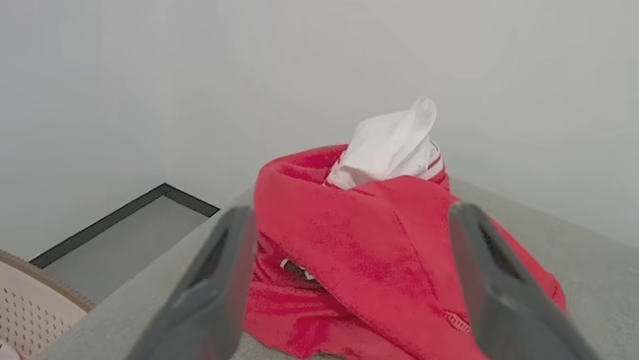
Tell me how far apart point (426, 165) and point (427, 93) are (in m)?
0.29

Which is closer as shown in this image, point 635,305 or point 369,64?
point 635,305

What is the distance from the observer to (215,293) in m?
0.08

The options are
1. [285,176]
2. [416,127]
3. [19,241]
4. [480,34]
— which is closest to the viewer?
[285,176]

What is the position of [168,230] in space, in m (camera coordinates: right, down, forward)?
(-0.302, 0.101, 1.007)

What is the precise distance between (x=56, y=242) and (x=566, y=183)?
31.94 inches

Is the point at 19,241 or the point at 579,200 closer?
the point at 579,200

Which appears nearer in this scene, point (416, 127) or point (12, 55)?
point (416, 127)

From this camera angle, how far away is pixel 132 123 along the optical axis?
0.88 metres

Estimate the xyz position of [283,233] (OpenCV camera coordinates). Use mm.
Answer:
(-22, 33, 304)

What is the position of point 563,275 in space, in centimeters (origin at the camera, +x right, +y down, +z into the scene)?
(20.6, 8.1, 40.2)

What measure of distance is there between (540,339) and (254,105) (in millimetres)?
794

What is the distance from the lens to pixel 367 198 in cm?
32.6

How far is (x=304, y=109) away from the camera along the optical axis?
0.79 m

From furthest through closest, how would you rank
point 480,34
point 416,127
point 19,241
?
1. point 19,241
2. point 480,34
3. point 416,127

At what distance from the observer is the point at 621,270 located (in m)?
0.42

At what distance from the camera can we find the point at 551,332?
0.07 meters

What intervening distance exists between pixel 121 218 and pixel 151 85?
11.30 inches

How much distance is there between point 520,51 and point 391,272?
41.0 centimetres

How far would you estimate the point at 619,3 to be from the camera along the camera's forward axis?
0.52 metres

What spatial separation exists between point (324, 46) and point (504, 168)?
31.5 cm

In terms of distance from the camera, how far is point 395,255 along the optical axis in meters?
0.32

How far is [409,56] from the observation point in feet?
2.17
